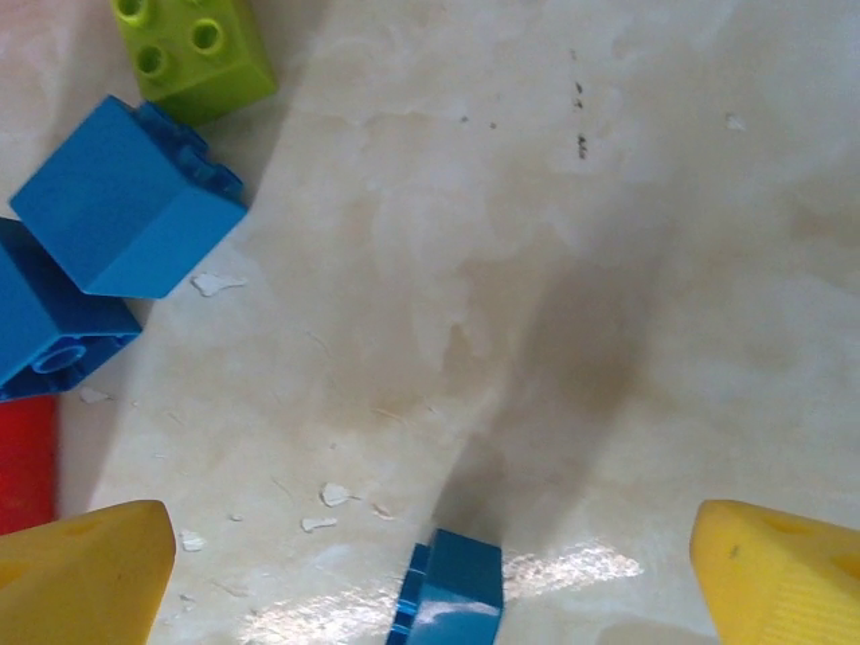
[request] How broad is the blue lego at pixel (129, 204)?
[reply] 5.0 centimetres
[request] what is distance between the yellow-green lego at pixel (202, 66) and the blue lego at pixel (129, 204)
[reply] 4.2 centimetres
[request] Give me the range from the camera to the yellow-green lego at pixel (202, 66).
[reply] 13.6 centimetres
